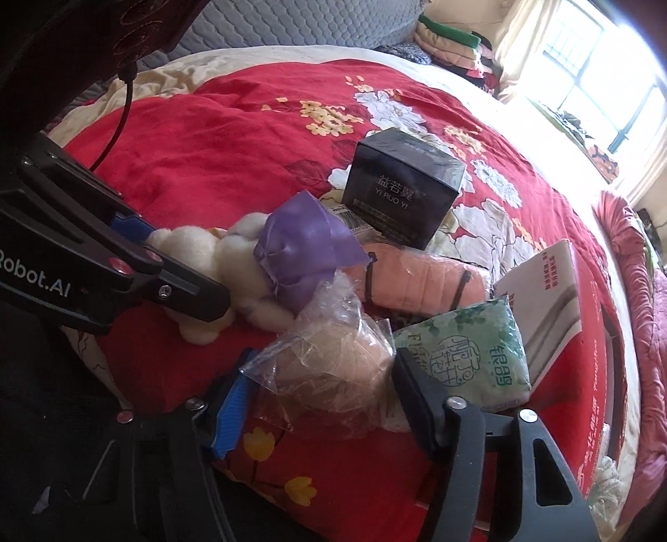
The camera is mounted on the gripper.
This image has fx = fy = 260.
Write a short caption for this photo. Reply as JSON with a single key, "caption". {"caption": "Robot grippers over a red floral bedspread with a pile of small household items"}
quick q: pixel [130, 366] farther from cam than the dark box located at [402, 186]? no
Checking: how far is the dark box located at [402, 186] from the plush located at [234, 259]? I need it in cm. Just about 11.7 centimetres.
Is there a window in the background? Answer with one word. Yes
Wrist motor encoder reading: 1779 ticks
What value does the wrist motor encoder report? The wrist motor encoder reports 1779 ticks.
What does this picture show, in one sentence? Black robot grippers reach over a bed with a red floral cover, where a soft toy, a dark box, a green packet and other wrapped items lie in a pile near a bright window.
